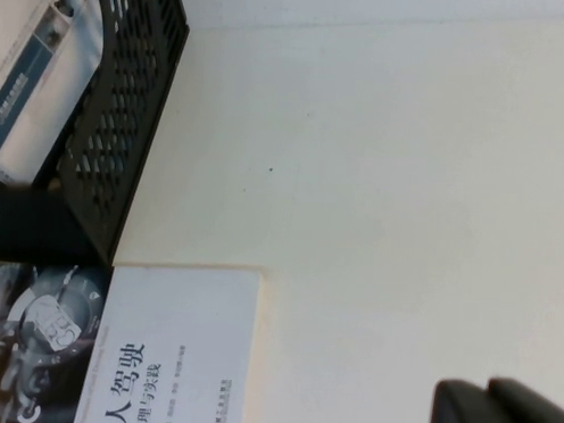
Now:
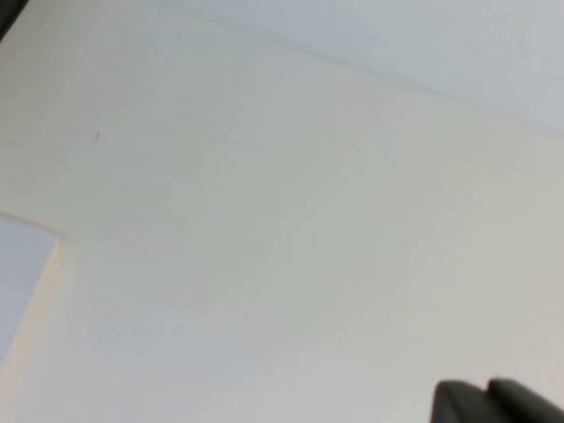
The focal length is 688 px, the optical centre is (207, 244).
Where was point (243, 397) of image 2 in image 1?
hidden
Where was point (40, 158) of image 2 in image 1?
[221, 206]
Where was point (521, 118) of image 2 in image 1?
out of view
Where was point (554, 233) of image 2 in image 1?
out of view
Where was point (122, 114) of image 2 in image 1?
[283, 142]
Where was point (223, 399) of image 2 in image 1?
hidden
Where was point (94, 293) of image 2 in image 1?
[304, 317]
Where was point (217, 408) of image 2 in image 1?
hidden
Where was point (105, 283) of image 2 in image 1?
[311, 305]
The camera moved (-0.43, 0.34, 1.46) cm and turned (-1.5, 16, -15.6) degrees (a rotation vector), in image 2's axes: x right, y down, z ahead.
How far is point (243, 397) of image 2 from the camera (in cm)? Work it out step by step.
Match in image 1: hidden, so can't triangulate
Estimated depth ≈ 41.6 cm
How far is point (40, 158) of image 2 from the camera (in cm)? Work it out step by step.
Match in image 1: (221, 206)
Lens distortion: small
Without the rotation = (221, 206) rotated by (1.5, -16, 15.6) degrees = (40, 165)
Parallax in y = 165 − 158 = 7 px, too small to triangulate
Estimated depth ≈ 48.2 cm
